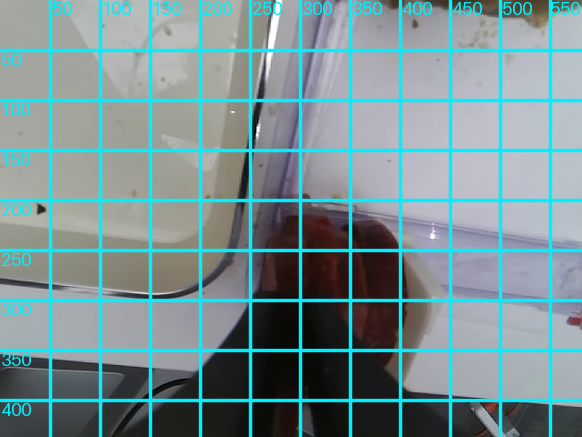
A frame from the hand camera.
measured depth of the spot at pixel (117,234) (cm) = 18.2
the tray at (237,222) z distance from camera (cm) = 16.1
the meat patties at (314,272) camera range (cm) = 12.6
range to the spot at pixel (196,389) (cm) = 7.4
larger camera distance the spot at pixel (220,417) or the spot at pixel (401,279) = spot at pixel (401,279)
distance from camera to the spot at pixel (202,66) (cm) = 15.7
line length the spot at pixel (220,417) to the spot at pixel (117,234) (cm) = 13.3
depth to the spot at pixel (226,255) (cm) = 16.5
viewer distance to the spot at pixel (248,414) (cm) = 6.8
